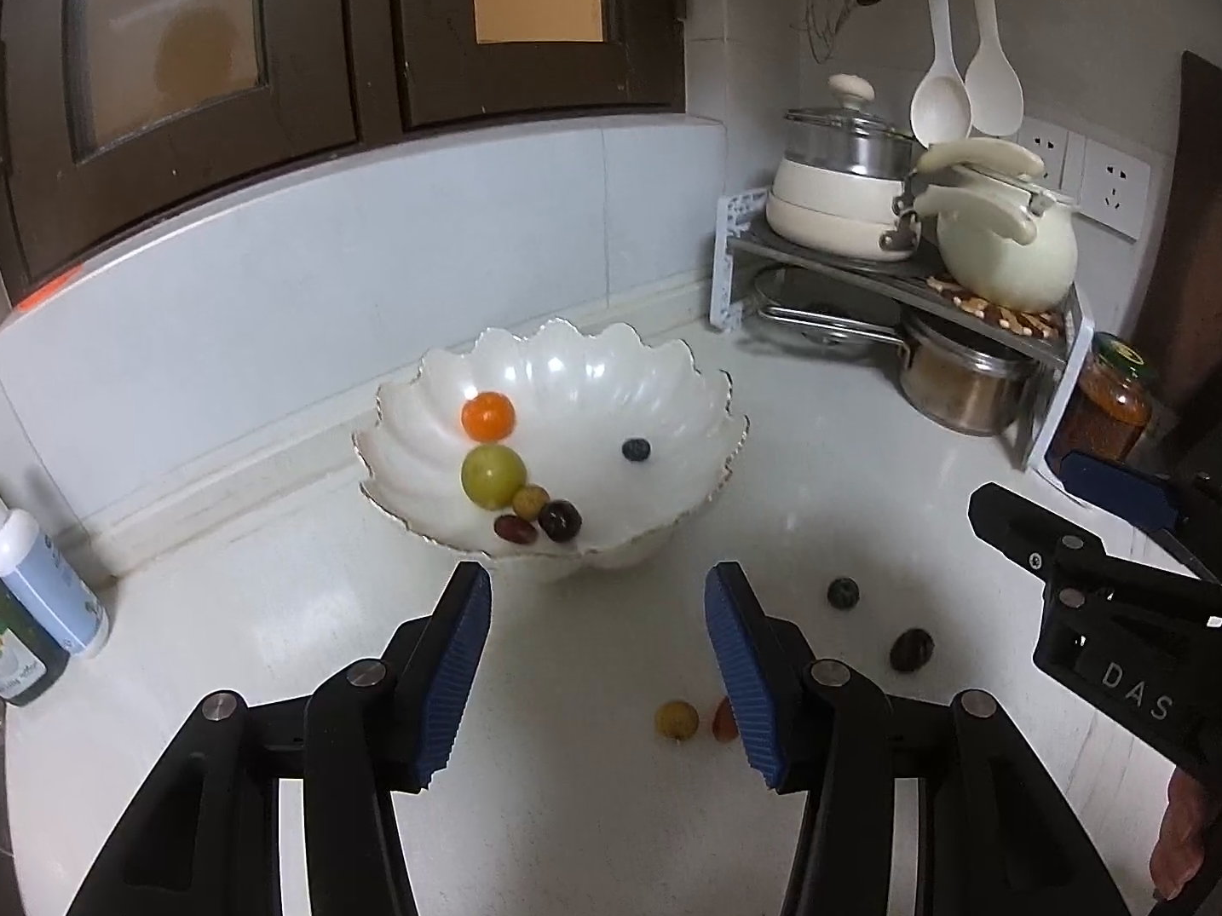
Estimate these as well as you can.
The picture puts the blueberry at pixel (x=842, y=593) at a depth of 12 inches.
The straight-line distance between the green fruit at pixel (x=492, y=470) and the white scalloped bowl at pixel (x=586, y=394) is 6 inches.
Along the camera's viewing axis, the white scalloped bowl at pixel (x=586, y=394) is 19 inches out.
